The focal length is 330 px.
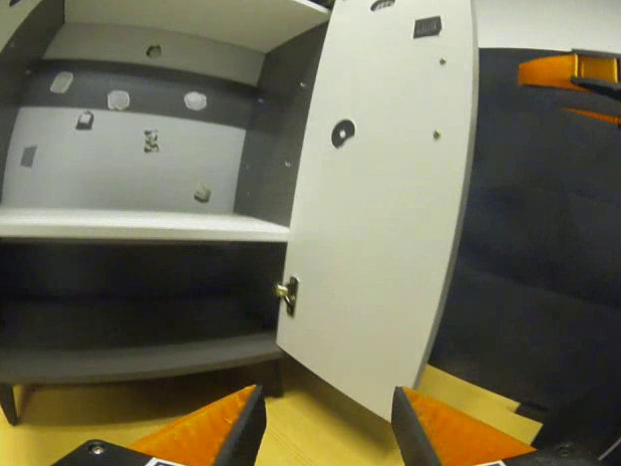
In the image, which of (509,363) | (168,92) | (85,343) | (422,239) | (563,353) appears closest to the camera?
(422,239)

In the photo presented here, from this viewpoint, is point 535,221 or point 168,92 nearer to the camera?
point 168,92

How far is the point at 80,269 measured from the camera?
0.470 metres

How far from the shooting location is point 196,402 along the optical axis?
42.1cm

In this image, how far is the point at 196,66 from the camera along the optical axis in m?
0.543

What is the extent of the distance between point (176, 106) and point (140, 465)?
63.9cm

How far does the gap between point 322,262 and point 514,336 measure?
91.9cm

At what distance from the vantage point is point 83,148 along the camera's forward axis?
0.468 meters

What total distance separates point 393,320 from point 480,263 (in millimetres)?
760

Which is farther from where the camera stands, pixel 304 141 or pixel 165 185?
pixel 165 185

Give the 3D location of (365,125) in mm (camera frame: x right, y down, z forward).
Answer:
(59, -138, 337)

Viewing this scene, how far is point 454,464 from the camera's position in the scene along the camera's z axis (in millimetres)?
67

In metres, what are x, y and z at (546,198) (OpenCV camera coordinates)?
(0.803, -0.151, 0.885)

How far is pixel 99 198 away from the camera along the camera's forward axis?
509mm

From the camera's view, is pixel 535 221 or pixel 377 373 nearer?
pixel 377 373

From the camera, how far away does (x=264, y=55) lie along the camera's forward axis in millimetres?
610

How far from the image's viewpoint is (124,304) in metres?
0.470

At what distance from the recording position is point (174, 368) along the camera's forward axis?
1.067ft

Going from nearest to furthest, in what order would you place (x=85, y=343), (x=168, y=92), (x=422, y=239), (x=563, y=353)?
(x=422, y=239)
(x=85, y=343)
(x=168, y=92)
(x=563, y=353)

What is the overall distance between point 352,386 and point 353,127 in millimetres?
332

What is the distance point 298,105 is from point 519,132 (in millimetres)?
825

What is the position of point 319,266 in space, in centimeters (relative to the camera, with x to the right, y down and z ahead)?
(1.0, 4.5, 37.8)

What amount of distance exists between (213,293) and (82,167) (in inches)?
14.88
